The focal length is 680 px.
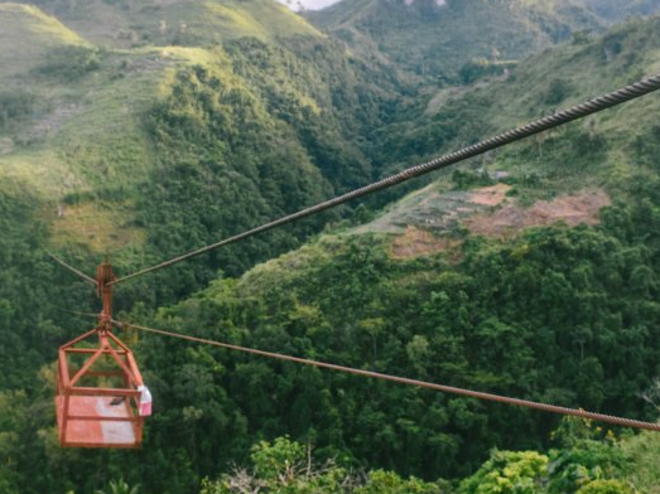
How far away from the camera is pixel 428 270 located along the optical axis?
2649 cm

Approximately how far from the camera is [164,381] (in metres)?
24.1

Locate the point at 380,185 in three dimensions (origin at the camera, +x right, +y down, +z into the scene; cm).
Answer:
(25, -30, 333)

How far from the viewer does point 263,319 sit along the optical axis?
84.0 ft

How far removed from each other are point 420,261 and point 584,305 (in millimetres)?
6117

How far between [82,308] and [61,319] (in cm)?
159

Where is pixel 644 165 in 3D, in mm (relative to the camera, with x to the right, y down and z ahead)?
(13732, -3608, 29813)

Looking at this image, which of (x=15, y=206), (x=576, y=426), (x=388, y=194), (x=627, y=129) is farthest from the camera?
(x=388, y=194)

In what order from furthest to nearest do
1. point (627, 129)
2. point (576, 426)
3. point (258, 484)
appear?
point (627, 129)
point (576, 426)
point (258, 484)

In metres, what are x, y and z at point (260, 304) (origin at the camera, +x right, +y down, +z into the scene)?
(-2.66, 2.13, 26.23)

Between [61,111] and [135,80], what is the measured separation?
21.6 ft

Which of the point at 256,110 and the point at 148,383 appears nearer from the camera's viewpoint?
the point at 148,383

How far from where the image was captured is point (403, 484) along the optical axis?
1533 centimetres

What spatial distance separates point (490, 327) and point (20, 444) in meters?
16.5

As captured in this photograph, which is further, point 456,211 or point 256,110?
point 256,110

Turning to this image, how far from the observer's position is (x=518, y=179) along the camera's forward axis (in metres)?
31.7

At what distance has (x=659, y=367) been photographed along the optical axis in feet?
77.4

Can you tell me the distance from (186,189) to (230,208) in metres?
3.46

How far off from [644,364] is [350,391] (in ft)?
33.0

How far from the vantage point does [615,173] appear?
29496mm

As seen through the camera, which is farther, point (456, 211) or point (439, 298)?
point (456, 211)

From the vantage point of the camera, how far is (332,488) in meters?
14.8

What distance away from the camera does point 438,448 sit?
71.9 feet
